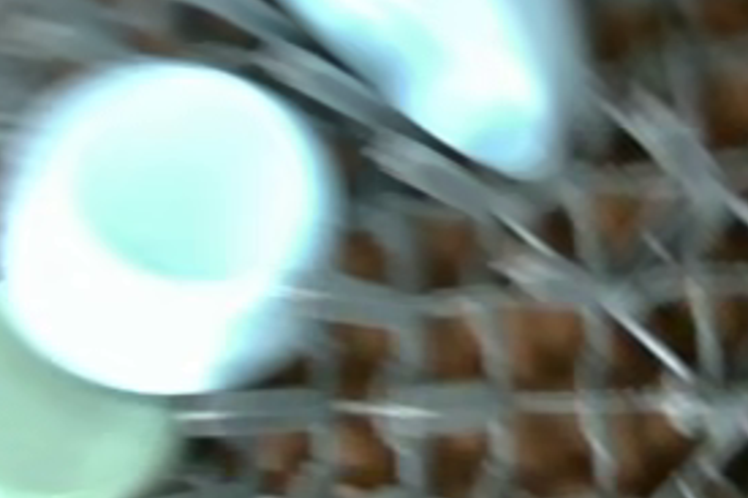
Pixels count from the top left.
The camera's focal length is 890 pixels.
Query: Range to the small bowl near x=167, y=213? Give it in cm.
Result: 27.8
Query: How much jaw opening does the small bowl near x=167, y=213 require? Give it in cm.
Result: 10.3
